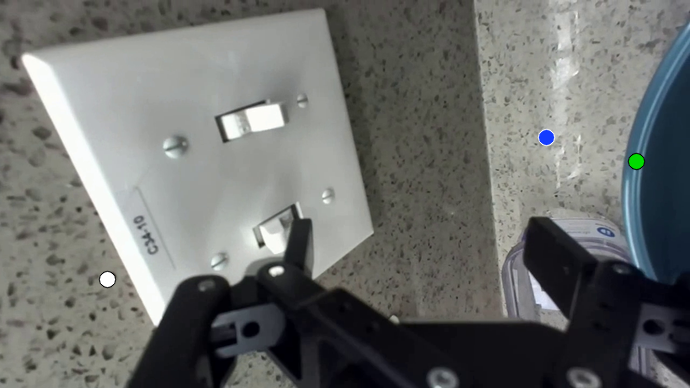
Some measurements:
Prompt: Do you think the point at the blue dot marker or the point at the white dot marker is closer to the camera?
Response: the point at the white dot marker

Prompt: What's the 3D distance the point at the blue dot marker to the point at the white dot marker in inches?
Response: ~11 inches

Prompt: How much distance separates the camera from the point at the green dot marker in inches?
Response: ~6 inches

